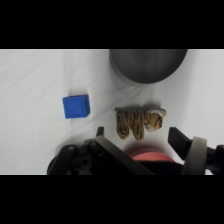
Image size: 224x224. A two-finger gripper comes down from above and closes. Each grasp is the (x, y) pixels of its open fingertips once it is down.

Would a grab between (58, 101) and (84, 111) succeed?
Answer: No

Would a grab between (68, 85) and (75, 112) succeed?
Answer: No

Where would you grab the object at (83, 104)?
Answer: [[74, 92], [81, 118]]

